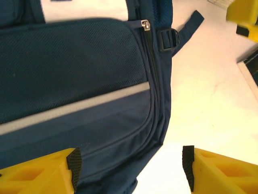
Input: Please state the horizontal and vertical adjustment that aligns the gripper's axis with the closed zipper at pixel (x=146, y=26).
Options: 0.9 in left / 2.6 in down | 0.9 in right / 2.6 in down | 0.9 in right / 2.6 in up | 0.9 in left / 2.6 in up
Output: 0.9 in right / 2.6 in up
